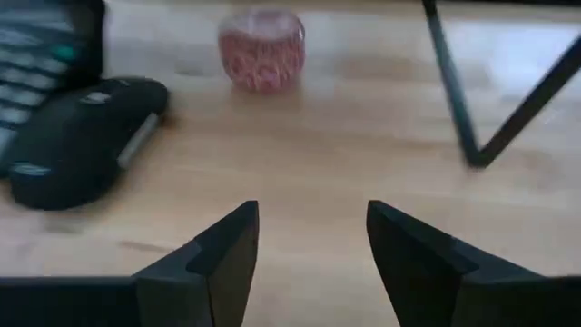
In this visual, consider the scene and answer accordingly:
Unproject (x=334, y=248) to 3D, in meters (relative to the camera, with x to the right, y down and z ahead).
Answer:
(0.024, 0.044, 0.154)

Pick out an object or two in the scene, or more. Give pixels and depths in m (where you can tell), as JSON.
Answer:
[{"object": "small reddish ball", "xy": [261, 37]}, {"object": "dark mouse", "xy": [84, 139], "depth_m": 0.171}]

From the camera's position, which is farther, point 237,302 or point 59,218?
point 59,218

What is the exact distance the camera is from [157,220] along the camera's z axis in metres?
0.168

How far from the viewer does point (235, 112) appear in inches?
8.50

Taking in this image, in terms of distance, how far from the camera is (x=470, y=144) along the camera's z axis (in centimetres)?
19.0

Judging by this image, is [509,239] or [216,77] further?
[216,77]

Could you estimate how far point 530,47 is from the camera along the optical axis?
0.247 meters

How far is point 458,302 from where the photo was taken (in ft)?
0.194

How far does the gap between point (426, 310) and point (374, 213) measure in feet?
0.115

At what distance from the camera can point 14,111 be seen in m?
0.193

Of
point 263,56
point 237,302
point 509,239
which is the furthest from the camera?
point 263,56

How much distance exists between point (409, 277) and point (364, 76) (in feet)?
0.614

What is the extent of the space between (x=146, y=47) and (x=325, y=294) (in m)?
0.262

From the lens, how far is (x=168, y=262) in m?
0.062

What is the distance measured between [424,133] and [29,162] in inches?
9.45

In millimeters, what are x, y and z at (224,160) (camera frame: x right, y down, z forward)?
(-42, -3, 191)

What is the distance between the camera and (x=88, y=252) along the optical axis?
15.9 centimetres
